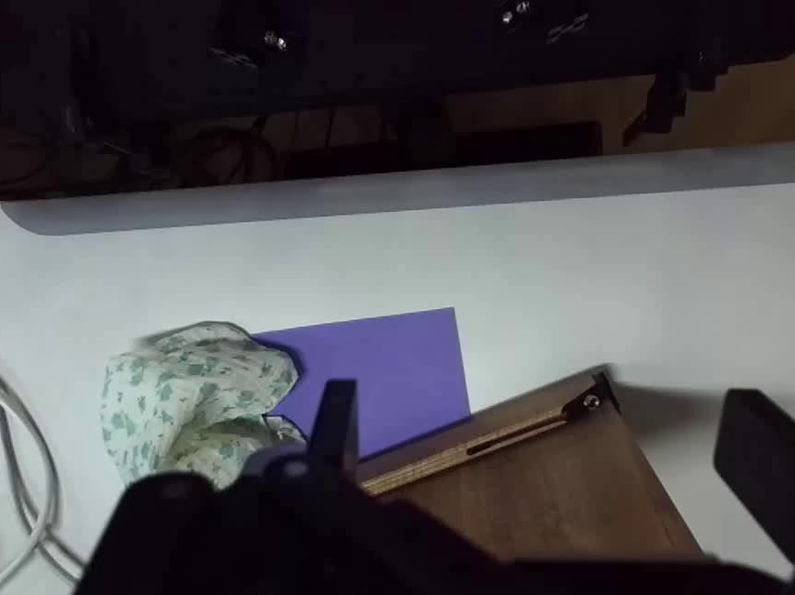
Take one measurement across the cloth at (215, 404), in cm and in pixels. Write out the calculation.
Real span ≈ 15.3 cm
Endpoints: (101, 414), (281, 399)
Span in the image = √((281 − 101)² + (414 − 399)²) = 181 px
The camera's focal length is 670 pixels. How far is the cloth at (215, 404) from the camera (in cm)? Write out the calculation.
Distance from the camera = focal length × real span ÷ span in the image = 670 × 15.3 ÷ 181 = 56.6 cm
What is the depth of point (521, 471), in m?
0.51
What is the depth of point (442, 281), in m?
0.58
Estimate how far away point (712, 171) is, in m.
0.55
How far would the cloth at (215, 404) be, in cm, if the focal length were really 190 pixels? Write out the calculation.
Distance from the camera = focal length × real span ÷ span in the image = 190 × 15.3 ÷ 181 = 16.1 cm
